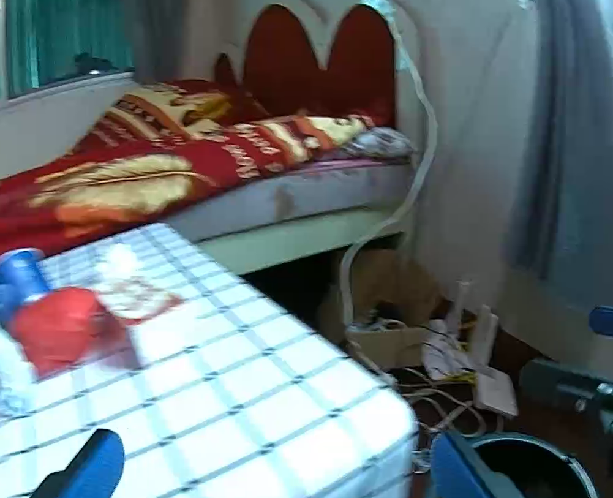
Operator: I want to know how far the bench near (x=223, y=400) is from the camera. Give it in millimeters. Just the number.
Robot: 214
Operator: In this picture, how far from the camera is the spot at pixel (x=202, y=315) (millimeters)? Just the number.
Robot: 312
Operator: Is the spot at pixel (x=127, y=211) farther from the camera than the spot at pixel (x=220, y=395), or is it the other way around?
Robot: spot at pixel (x=127, y=211)
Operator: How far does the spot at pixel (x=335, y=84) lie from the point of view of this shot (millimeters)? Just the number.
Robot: 1174
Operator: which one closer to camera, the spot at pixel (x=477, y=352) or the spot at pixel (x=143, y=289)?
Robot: spot at pixel (x=143, y=289)
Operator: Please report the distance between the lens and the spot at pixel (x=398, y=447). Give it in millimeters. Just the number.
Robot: 193
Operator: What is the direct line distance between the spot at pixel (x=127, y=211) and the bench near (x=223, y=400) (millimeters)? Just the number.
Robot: 479
